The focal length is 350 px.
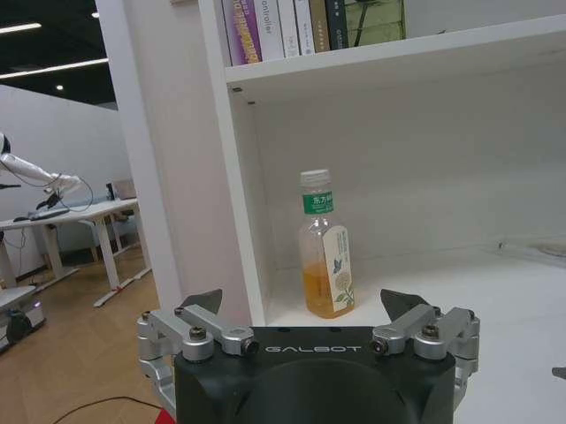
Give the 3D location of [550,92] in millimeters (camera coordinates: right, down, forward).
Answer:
(489, -230, 633)

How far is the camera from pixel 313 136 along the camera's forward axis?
66.8cm

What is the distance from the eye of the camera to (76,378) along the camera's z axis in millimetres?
1794

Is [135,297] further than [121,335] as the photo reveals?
Yes

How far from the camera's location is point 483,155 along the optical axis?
66.0cm

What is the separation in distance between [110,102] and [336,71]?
261.61 inches

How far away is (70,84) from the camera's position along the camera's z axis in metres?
5.40

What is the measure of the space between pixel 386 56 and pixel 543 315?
35.3cm

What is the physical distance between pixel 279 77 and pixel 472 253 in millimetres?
484

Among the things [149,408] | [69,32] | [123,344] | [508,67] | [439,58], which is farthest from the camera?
[69,32]

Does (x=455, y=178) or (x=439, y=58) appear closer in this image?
(x=439, y=58)

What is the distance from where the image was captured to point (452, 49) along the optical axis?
41.3cm

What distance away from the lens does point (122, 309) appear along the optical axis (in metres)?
2.62

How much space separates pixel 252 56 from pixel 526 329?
471 millimetres

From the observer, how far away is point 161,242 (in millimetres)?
725

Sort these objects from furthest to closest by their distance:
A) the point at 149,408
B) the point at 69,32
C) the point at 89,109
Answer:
the point at 69,32, the point at 89,109, the point at 149,408

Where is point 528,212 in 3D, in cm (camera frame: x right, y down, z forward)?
(47.9, -1.0, 67.6)

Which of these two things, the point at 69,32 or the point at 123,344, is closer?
the point at 123,344

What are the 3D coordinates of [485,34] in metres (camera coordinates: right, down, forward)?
(0.233, -0.212, 0.399)

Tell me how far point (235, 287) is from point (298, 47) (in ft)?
1.60

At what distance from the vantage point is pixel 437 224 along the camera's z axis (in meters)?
0.69

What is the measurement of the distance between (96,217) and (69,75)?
4045 mm

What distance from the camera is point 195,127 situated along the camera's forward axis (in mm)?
683
